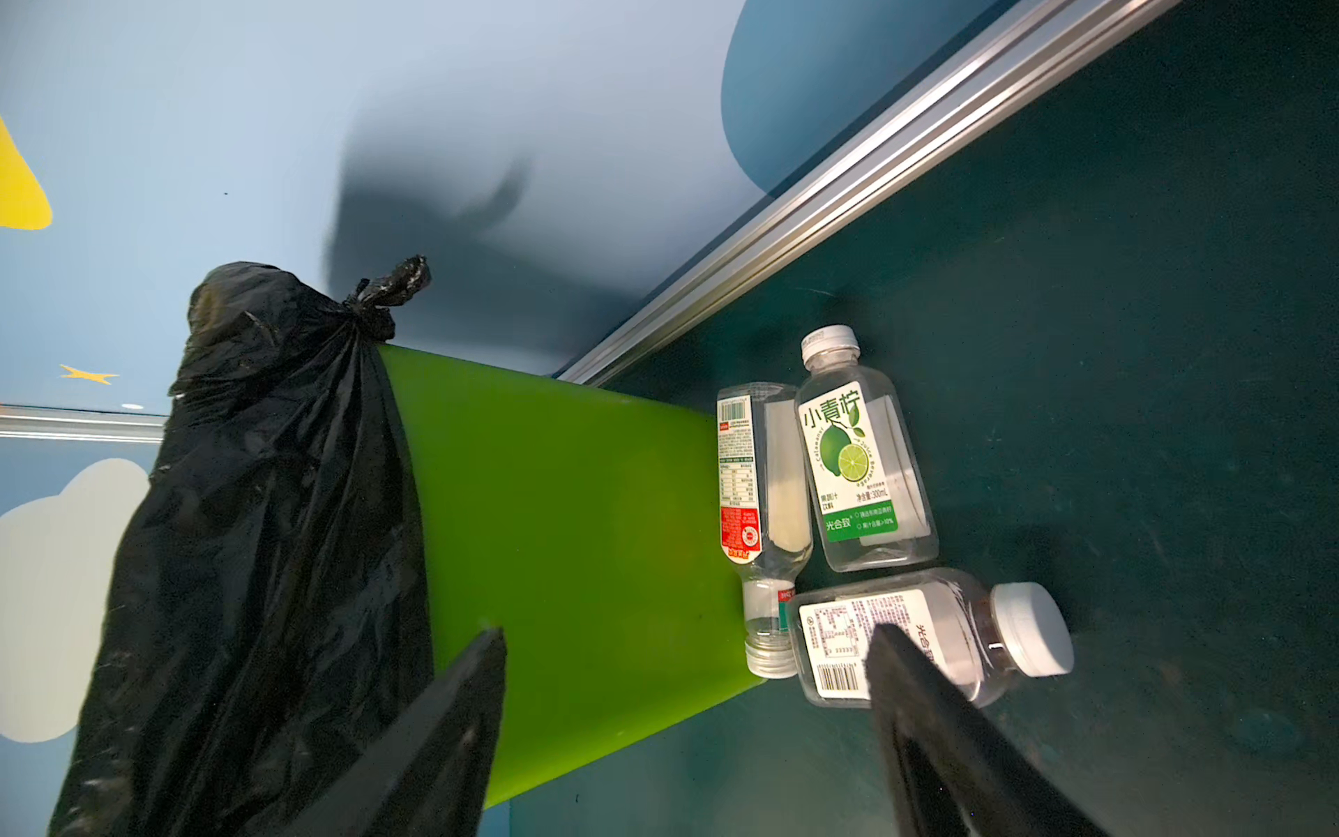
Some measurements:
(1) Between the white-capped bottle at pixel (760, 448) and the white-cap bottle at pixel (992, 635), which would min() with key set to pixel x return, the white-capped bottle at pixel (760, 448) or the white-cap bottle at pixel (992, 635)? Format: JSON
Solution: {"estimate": "the white-capped bottle"}
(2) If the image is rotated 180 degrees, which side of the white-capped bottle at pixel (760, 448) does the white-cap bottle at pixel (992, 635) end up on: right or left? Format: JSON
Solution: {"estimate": "left"}
